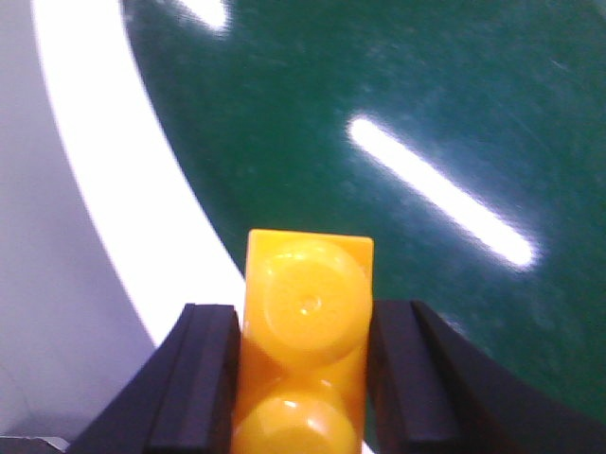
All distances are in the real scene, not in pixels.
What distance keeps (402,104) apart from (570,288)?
190 millimetres

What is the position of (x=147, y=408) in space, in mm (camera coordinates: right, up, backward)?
(-27, -34, -81)

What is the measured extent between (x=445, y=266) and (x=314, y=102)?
0.167m

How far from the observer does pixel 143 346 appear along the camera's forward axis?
26.6 cm

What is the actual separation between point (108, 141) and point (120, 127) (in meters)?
0.013

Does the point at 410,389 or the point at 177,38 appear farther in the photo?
the point at 177,38

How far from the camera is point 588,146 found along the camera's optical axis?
399 millimetres

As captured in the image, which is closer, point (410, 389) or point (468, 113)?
point (410, 389)

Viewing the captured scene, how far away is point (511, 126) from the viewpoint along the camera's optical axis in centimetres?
40.0

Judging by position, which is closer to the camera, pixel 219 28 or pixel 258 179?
pixel 258 179

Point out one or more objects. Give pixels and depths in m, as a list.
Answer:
- yellow brick (305, 285): 0.103 m

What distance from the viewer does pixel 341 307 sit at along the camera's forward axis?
0.102 meters

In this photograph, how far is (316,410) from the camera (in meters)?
0.100

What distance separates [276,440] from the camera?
9.8cm

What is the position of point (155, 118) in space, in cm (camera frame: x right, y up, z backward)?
(-10.8, 6.9, -34.7)

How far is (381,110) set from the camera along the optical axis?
1.288 feet

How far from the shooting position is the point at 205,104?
375 millimetres

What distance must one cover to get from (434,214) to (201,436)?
302 millimetres
